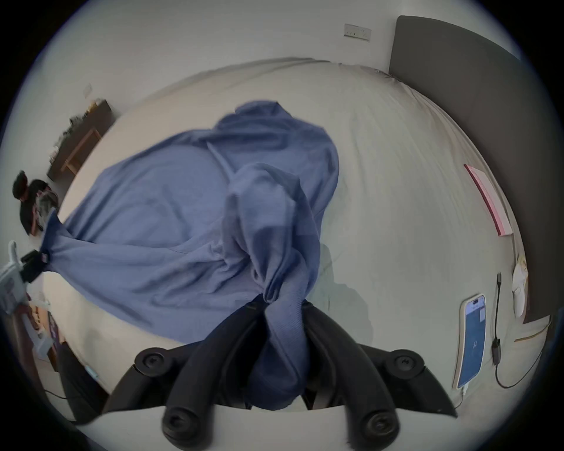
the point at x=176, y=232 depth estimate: 19.3 cm
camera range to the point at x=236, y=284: 16.3 cm
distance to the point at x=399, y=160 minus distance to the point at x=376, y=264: 6.8 cm
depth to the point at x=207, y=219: 19.8 cm
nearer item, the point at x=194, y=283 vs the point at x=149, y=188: the point at x=194, y=283
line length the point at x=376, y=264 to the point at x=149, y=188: 38.2 cm
